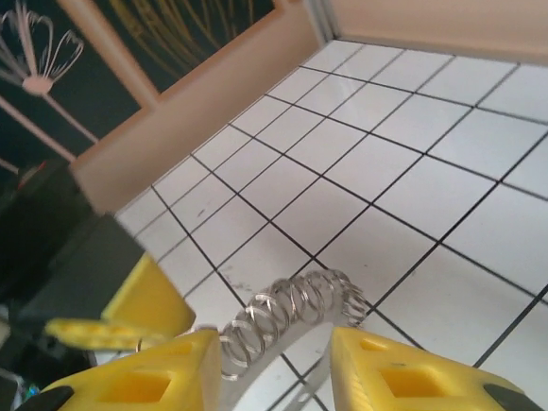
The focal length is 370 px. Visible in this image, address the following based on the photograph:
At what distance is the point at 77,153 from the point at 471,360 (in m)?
0.694

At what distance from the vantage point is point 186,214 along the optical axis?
2.034 feet

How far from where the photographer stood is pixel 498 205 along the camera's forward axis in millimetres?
395

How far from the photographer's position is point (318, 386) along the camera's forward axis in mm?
348

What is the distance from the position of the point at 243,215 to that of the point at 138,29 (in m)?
0.401

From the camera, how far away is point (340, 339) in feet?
0.268

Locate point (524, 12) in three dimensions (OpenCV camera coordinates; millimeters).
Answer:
(343, -264, 516)

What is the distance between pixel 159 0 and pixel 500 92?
1.892ft

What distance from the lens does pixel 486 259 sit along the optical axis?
0.363 meters

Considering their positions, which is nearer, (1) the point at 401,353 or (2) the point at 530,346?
(1) the point at 401,353

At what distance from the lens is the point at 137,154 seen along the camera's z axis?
2.451 feet

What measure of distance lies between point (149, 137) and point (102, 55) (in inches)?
6.64

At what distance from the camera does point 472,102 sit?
0.511m

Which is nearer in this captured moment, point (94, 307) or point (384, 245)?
point (94, 307)

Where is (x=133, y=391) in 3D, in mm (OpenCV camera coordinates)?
(-27, 36, 71)

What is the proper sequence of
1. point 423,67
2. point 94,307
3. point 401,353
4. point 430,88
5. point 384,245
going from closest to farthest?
1. point 401,353
2. point 94,307
3. point 384,245
4. point 430,88
5. point 423,67

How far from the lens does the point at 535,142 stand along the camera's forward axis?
427 mm

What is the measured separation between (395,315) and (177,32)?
0.627 m

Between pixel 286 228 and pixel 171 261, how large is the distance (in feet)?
0.615

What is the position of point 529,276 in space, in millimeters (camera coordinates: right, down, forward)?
(230, 64, 336)

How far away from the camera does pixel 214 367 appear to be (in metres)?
0.085

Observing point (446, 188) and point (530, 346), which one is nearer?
point (530, 346)

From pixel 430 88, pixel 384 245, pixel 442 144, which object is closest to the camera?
pixel 384 245
